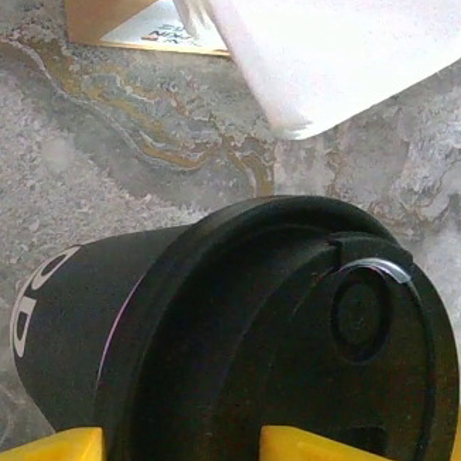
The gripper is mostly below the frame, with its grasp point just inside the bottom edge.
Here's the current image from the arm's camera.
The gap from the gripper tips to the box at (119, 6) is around thirteen centimetres.
